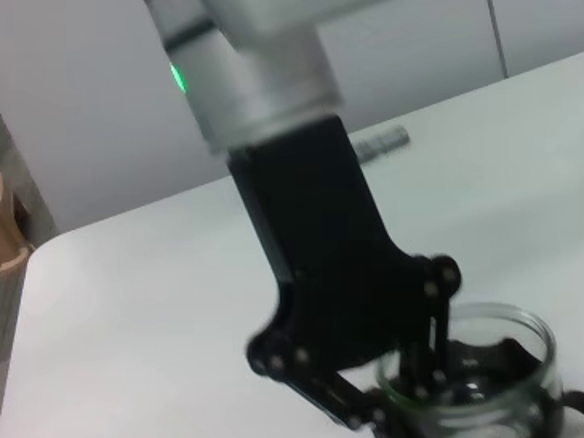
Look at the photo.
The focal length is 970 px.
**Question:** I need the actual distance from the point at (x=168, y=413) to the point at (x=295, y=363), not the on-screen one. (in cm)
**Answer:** 18.7 cm

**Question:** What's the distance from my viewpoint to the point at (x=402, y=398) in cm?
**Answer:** 37.8 cm

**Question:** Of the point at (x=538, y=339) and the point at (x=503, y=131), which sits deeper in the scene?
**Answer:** the point at (x=503, y=131)

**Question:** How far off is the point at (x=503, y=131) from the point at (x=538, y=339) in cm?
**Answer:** 29.3 cm

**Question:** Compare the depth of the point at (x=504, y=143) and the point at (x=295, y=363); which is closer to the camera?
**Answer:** the point at (x=295, y=363)

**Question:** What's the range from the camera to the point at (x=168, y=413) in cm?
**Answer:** 52.1 cm

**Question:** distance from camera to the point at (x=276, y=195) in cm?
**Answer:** 33.6 cm

